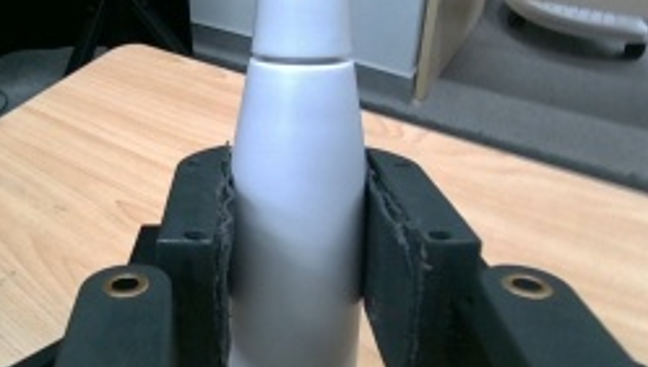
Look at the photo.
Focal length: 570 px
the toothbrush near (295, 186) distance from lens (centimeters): 8.8
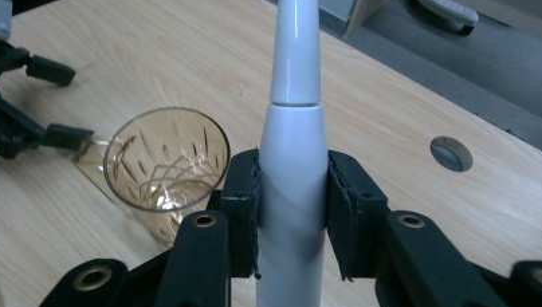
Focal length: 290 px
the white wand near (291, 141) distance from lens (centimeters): 8.5
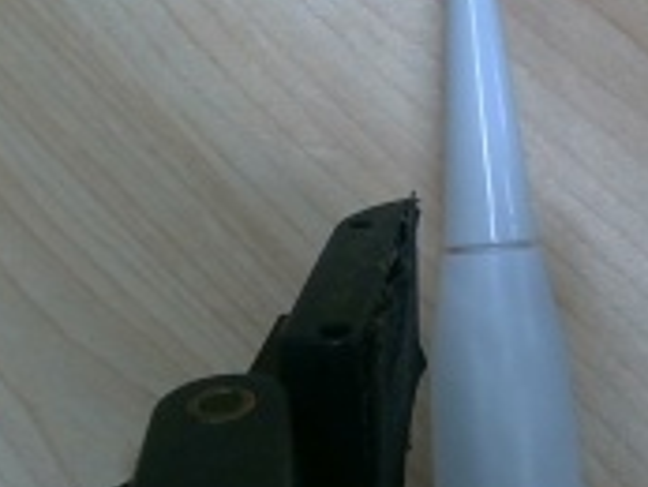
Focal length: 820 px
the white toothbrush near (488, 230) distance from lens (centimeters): 12.7
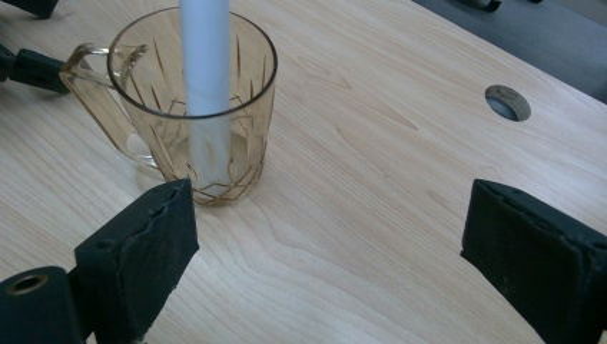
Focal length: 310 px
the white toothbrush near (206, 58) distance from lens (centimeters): 15.9
